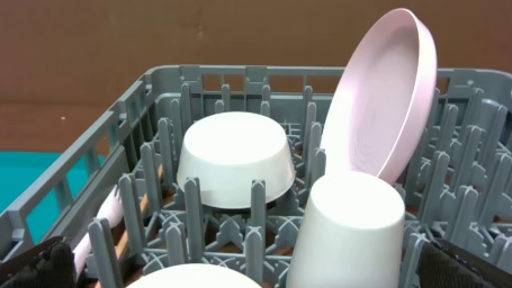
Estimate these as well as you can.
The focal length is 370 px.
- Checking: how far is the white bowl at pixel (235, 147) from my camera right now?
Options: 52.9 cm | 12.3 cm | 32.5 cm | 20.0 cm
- 32.5 cm
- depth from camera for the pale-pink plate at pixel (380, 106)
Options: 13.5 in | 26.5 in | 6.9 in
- 13.5 in
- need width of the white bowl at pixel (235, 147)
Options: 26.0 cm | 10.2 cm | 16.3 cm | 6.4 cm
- 10.2 cm
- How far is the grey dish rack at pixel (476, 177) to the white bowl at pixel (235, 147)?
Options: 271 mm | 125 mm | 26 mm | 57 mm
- 271 mm
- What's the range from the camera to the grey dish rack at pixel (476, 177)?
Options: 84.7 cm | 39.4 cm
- 39.4 cm
